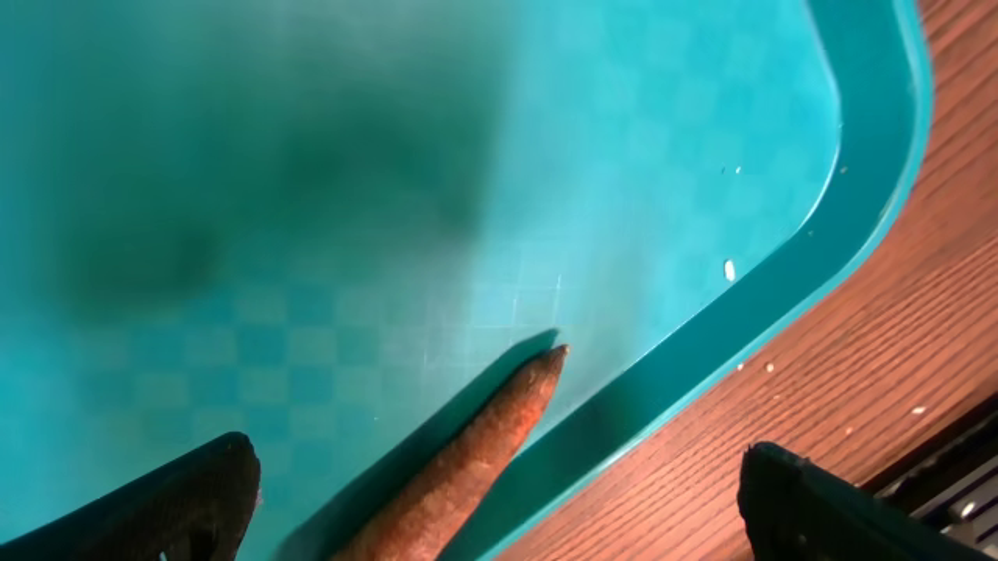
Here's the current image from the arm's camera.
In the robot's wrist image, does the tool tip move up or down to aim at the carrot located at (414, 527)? down
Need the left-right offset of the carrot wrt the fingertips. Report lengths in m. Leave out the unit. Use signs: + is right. -0.024
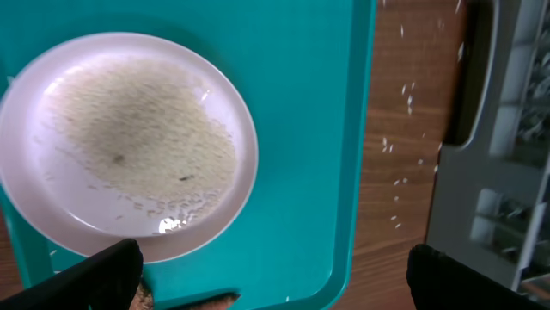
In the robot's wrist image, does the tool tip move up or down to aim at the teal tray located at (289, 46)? up
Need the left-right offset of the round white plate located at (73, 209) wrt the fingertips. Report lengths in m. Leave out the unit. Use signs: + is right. -0.165
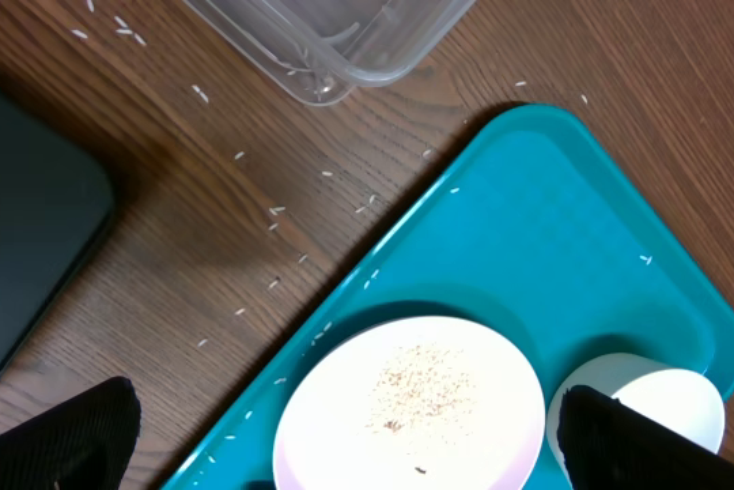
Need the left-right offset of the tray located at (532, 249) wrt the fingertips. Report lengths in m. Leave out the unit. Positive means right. +0.122
